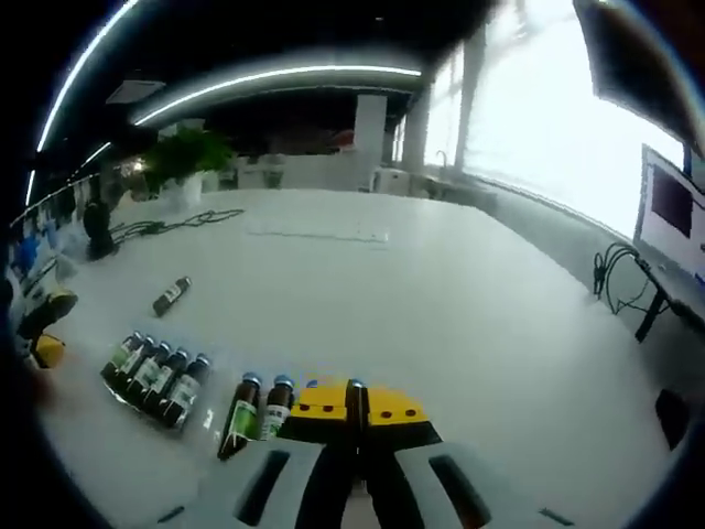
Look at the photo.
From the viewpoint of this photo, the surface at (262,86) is 3.054 meters away.
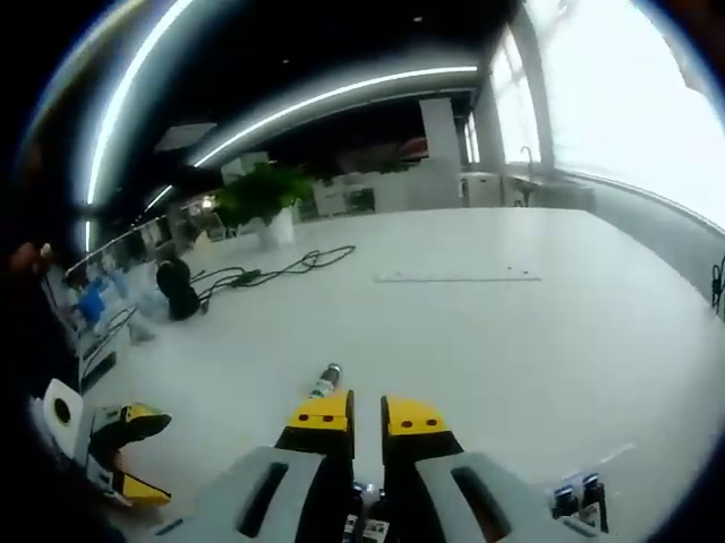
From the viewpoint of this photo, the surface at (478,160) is 4.301 meters away.
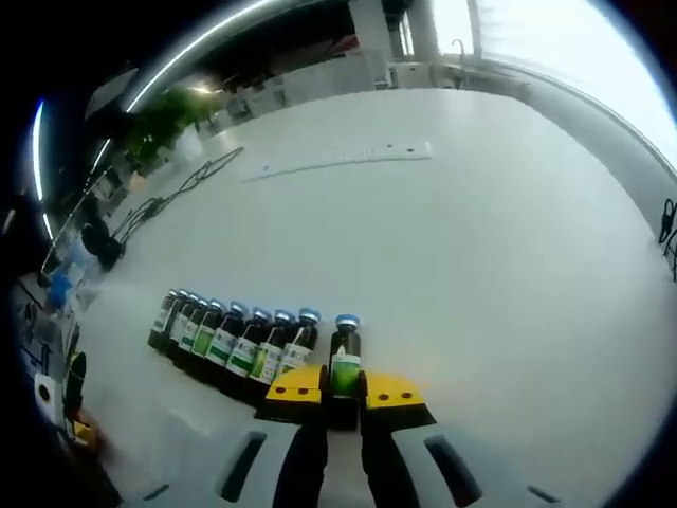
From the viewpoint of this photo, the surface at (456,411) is 0.096 meters away.
